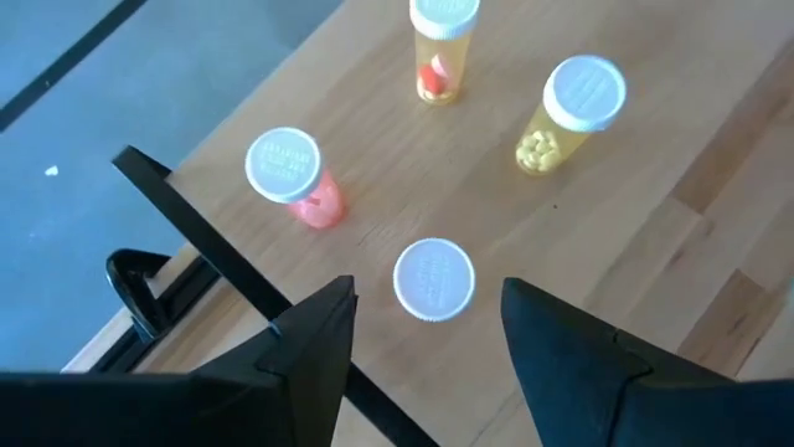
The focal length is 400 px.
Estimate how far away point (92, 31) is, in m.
1.369
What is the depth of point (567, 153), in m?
0.173
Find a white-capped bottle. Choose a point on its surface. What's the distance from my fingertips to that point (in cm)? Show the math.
Where the fingertips would meet: pixel (437, 297), depth ≈ 11.0 cm
White-capped bottle: pixel (434, 279), depth ≈ 12.8 cm
Ahead = object depth - fingertip depth = 12.8 - 11.0 = 1.8 cm
Right of the fingertips ≈ 0.1 cm
Down from the fingertips ≈ -0.2 cm
Total distance = √(ahead² + right² + down²) = √(1.8² + 0.1² + (-0.2)²) = 1.8 cm
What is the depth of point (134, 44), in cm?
135.3
